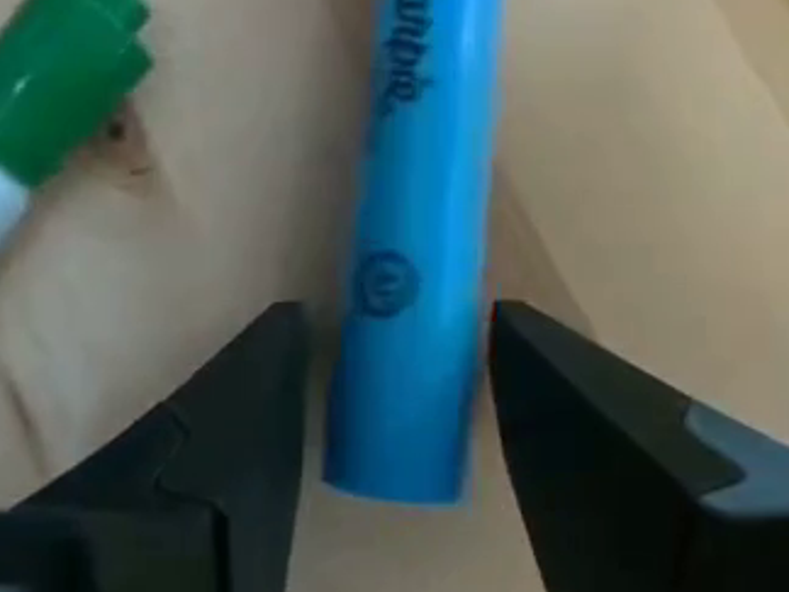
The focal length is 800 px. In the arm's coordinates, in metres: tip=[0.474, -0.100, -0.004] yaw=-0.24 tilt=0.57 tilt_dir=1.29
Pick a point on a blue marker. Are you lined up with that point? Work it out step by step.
Blue marker: at (412, 193)
Spot straight below the gripper: (413, 343)
Offset right in the image ≈ -0.001 m
Offset up in the image ≈ 0.017 m
Image right, in the arm's axes = (cos(yaw), sin(yaw)) = (cos(-0.24), sin(-0.24)) = (0.971, -0.238)
Image up, in the arm's axes = (-sin(yaw), cos(yaw)) = (0.238, 0.971)
Move = offset right × image right + offset up × image up = -0.001 × (0.971, -0.238) + 0.017 × (0.238, 0.971) = (0.003, 0.017) m
New position = tip + move = (0.474, -0.100) + (0.003, 0.017) = (0.477, -0.083) m
Distance to move = √(0.003² + 0.017²) = 0.017 m
Lined up (within 0.02 m)? 0.017 < 0.02, so yes
